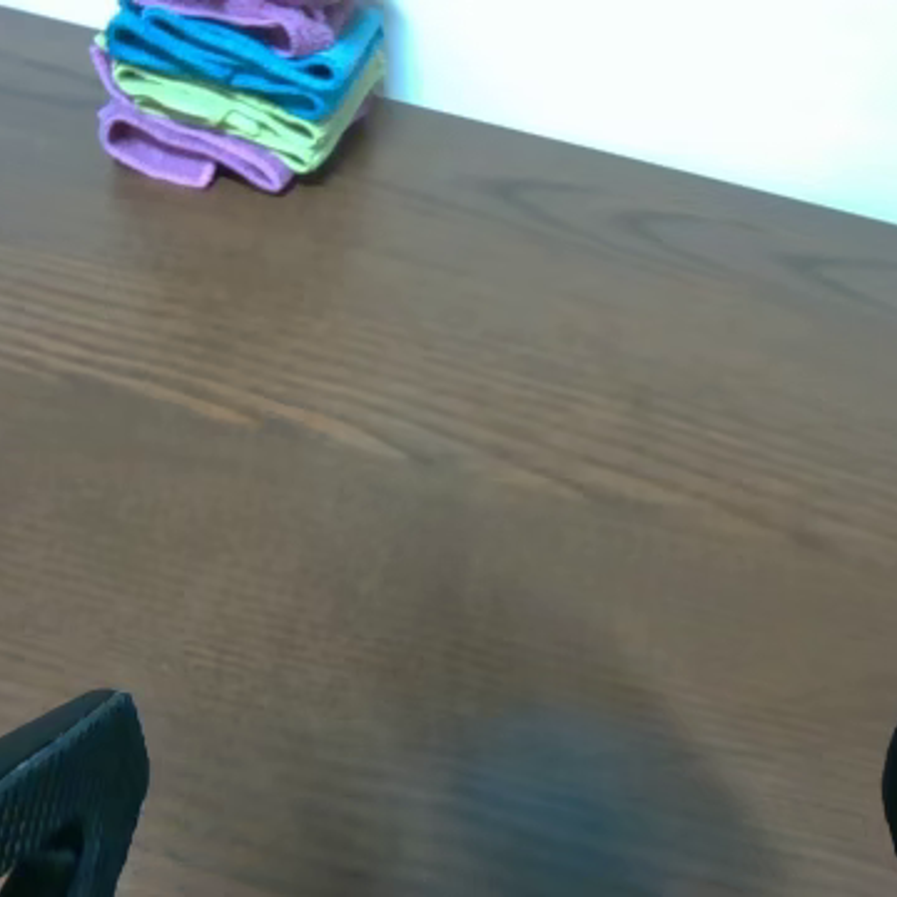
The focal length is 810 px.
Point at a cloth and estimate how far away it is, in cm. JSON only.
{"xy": [163, 148], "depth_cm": 43.8}
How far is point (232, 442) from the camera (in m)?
0.314
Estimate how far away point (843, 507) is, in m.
0.357
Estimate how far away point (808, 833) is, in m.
0.246
